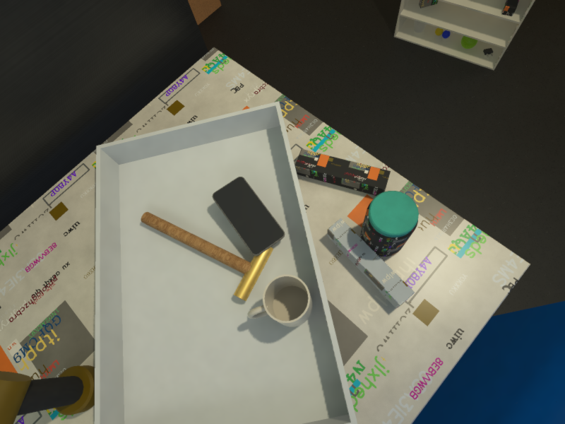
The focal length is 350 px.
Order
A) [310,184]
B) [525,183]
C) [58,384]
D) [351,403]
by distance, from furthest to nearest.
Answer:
[525,183] > [310,184] > [58,384] > [351,403]

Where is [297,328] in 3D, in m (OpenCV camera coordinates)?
(0.027, 0.210, 0.638)

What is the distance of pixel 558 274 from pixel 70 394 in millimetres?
1667

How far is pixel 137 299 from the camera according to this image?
2.275 feet

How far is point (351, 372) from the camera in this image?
1.983 feet

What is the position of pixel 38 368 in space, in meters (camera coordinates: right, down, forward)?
(-0.463, 0.297, 0.671)

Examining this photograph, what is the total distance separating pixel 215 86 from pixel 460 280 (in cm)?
69.0

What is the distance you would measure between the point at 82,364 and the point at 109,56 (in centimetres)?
65.0

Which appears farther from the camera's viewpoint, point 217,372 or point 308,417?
point 217,372

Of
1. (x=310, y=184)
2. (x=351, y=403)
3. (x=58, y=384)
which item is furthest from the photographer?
(x=310, y=184)

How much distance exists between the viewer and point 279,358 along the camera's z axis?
62.3 cm

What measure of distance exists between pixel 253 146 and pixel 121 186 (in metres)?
0.310

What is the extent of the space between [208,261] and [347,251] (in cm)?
27.2

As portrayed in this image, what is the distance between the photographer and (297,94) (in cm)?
188.4

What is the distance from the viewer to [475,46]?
184.6cm

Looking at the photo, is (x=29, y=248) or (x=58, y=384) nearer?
(x=58, y=384)

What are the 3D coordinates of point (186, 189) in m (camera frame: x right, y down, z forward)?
(-0.209, -0.050, 0.771)

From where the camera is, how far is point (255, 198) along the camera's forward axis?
69.5 centimetres

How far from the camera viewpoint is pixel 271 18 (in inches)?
83.05

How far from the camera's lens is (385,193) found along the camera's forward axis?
0.577 m

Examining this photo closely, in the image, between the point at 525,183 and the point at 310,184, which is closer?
the point at 310,184

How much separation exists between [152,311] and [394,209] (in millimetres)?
487

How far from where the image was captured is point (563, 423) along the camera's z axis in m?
0.433
